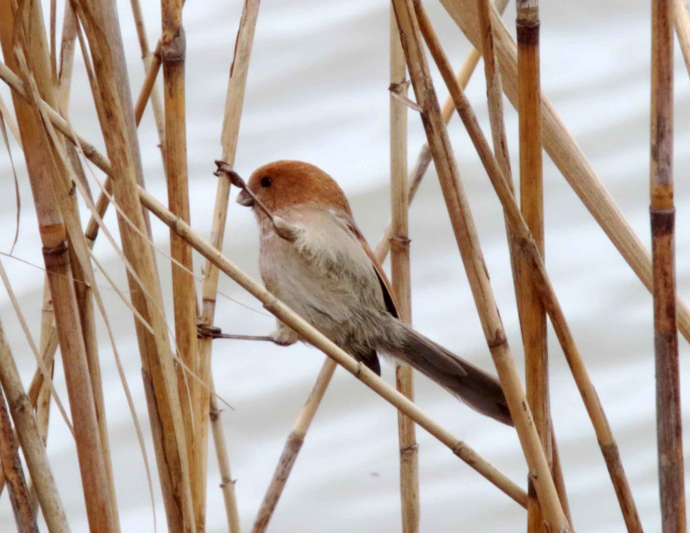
Out of point x=402, y=245 and point x=119, y=153, closest to the camera is point x=119, y=153.
The segment joining point x=402, y=245 and point x=78, y=363 has a length of fifteen centimetres.
Point x=119, y=153 and the bird near x=345, y=282 sit about sixteen centimetres from each other.
Ranking point x=78, y=363 and the bird by depth, the farther comes out as the bird.
The z-distance from the camera to point x=335, y=324 is forty-five centimetres.
